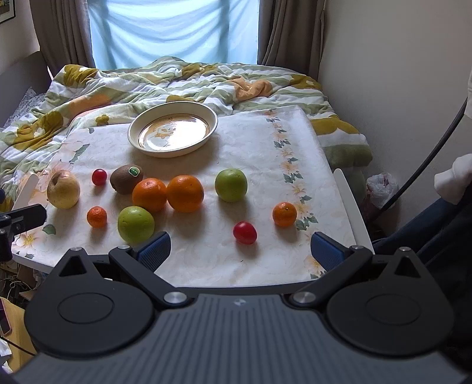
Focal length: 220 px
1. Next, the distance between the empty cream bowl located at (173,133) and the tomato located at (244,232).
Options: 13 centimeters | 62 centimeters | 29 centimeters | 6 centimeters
29 centimeters
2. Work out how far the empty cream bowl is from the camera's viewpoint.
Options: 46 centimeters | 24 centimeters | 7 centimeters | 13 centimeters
46 centimeters
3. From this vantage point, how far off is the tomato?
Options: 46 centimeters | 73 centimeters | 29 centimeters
29 centimeters
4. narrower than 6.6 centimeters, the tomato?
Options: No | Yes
Yes
